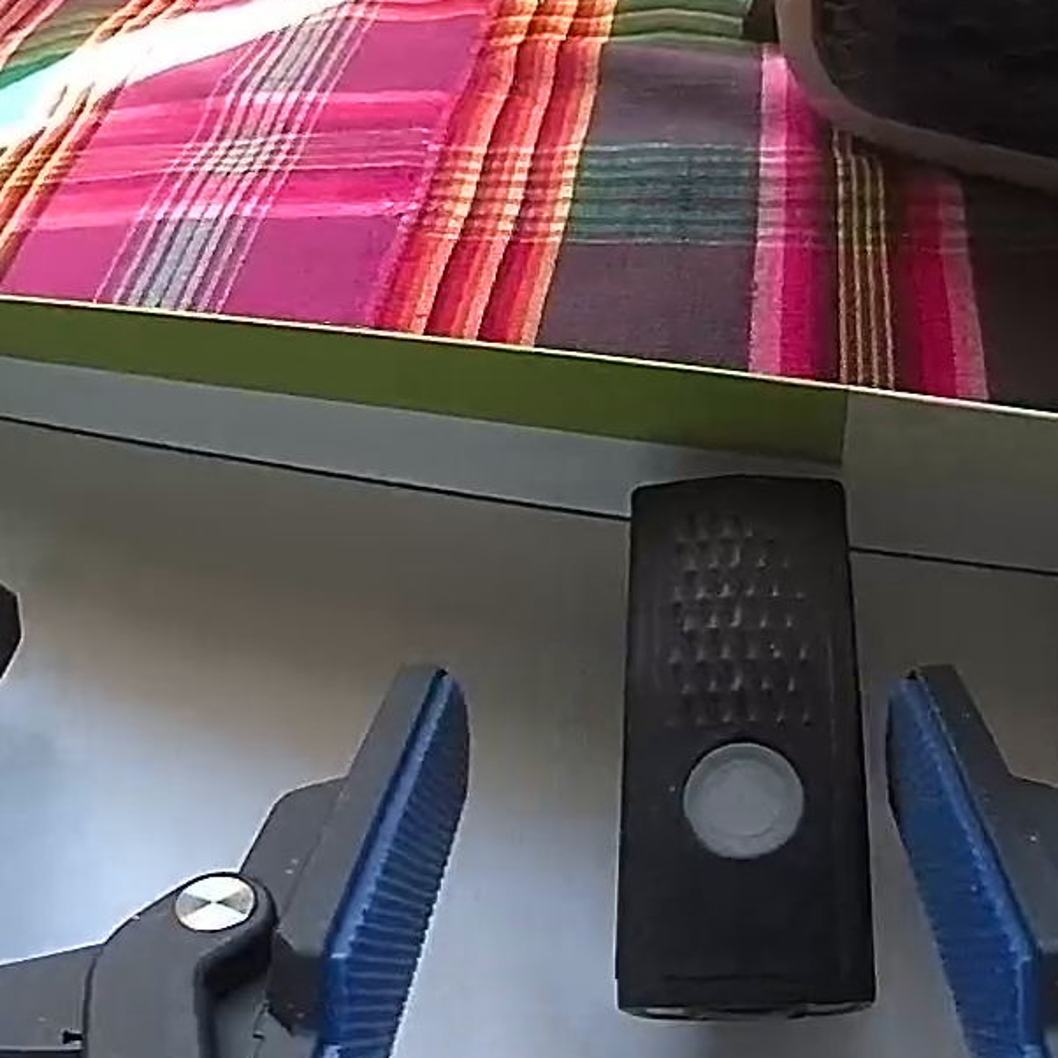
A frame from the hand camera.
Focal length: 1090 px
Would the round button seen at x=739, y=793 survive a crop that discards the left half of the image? yes
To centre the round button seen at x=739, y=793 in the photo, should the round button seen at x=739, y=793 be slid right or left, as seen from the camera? left
